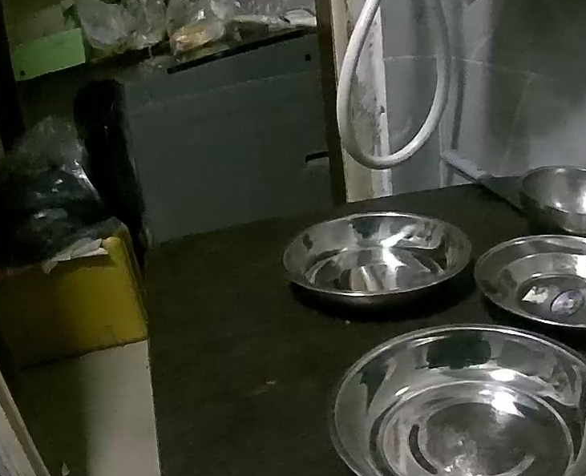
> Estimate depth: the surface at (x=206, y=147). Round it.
Roughly 125cm from the viewpoint.
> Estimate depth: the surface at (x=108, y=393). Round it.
Roughly 162cm from the viewpoint.
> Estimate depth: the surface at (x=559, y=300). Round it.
Roughly 45cm from the viewpoint.
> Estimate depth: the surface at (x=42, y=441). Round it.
Roughly 109cm from the viewpoint.
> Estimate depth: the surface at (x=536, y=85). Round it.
Roughly 68cm from the viewpoint.
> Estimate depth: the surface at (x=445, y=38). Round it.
Roughly 84cm from the viewpoint.
